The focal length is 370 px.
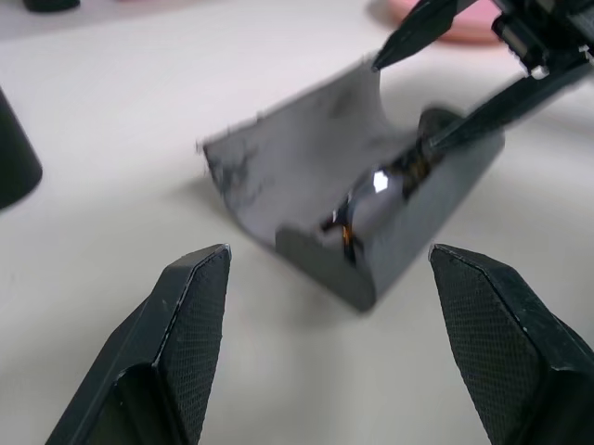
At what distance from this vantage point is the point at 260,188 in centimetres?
20.8

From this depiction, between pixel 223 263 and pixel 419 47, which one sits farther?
pixel 419 47

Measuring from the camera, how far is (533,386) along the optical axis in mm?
60

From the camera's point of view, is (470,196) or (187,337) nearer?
(187,337)

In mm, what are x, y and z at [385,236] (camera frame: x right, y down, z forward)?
(37, 5, 154)

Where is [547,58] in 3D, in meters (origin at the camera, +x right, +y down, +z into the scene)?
(0.114, -0.076, 0.166)

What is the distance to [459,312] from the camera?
0.288ft

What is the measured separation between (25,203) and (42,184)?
0.056 feet

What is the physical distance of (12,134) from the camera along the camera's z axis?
204 millimetres

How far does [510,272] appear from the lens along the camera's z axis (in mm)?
76

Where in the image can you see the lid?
[298,139]

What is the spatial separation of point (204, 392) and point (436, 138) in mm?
159

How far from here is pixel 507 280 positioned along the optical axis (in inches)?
2.89

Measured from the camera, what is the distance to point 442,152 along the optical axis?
18.3 centimetres

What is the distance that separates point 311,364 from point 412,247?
7.4 centimetres

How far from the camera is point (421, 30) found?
0.652 ft

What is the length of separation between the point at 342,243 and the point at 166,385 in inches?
4.18

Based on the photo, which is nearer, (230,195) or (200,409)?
(200,409)
